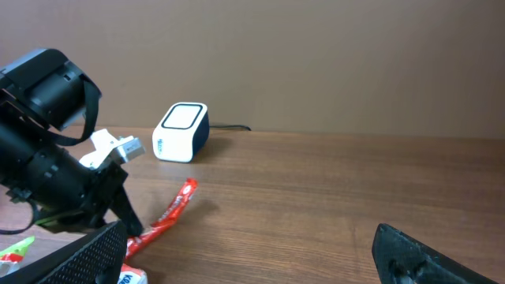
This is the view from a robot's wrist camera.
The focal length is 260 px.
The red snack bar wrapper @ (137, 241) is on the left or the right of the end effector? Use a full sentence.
Relative to the gripper, the red snack bar wrapper @ (137, 241) is on the left.

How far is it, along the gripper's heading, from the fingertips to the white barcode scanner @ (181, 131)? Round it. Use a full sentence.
In the gripper's forward direction, the gap from the tips to the white barcode scanner @ (181, 131) measures 39 centimetres.

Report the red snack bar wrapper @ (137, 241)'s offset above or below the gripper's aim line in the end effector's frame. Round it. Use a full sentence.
For the arm to point straight at the red snack bar wrapper @ (137, 241), its up/down shift in the tool frame is 18 centimetres down.

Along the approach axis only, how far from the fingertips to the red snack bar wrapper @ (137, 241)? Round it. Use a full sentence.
Depth-wise, along the approach, the red snack bar wrapper @ (137, 241) lies in front of the fingers by 17 centimetres.

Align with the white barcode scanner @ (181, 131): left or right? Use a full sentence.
To center on the white barcode scanner @ (181, 131), the arm must translate left.

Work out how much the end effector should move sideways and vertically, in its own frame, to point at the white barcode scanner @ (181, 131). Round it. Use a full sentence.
The in-plane displacement from the gripper axis to the white barcode scanner @ (181, 131) amounts to 14 centimetres left and 12 centimetres down.

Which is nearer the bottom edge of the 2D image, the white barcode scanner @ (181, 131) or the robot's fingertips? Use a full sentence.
The robot's fingertips are nearer the bottom of the 2D image than the white barcode scanner @ (181, 131).

